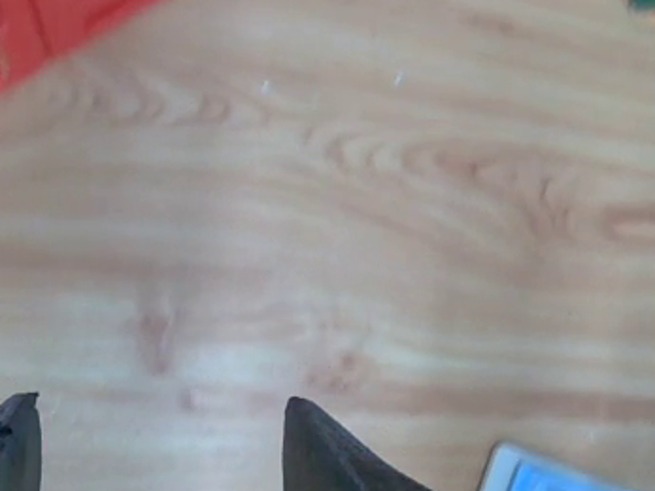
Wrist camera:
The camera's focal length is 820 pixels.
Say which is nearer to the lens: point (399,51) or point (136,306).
Point (136,306)
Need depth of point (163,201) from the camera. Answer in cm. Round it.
Approximately 34 cm
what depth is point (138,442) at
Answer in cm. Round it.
Approximately 33 cm
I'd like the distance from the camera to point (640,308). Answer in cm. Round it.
Approximately 45 cm
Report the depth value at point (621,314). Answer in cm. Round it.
Approximately 45 cm
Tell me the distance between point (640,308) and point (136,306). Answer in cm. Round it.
Approximately 27 cm
